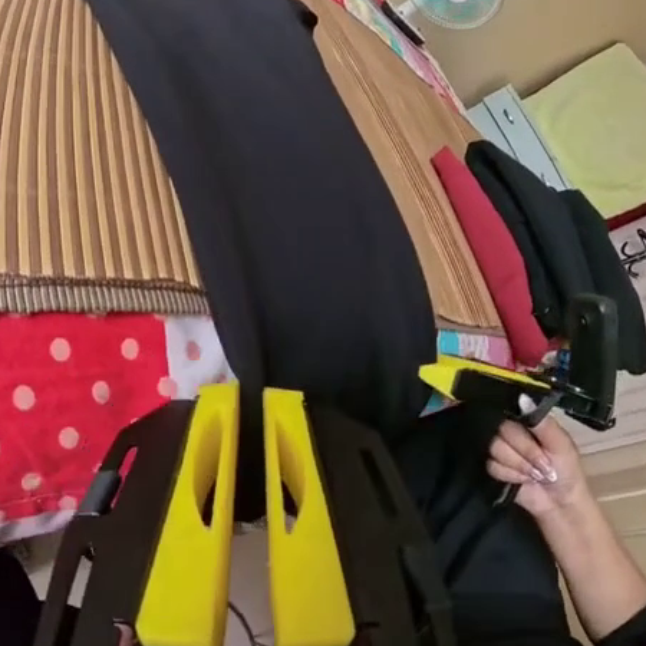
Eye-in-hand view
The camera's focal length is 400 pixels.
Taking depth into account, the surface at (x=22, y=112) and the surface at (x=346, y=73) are 62 cm apart.
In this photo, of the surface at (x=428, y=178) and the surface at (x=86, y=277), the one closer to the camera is the surface at (x=86, y=277).
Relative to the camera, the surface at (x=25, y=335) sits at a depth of 13 cm.
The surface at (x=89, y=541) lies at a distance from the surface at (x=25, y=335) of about 11 cm.
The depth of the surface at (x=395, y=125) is 72 cm.
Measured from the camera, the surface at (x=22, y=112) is 16 cm away.
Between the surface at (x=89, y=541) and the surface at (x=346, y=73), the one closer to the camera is the surface at (x=89, y=541).
